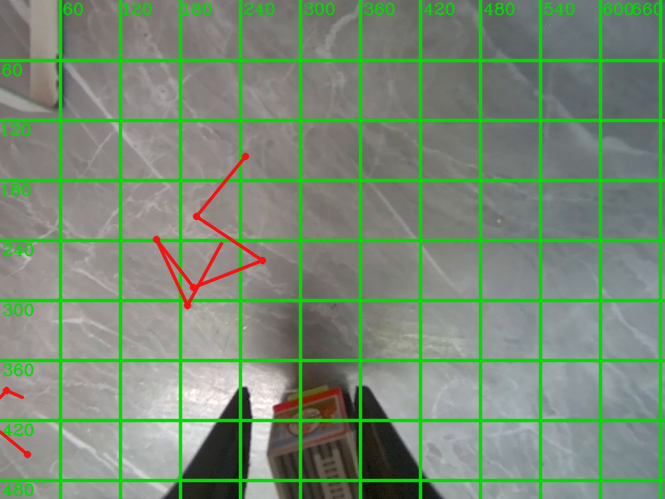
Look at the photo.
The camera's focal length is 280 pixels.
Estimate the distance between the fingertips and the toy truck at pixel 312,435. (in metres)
0.011
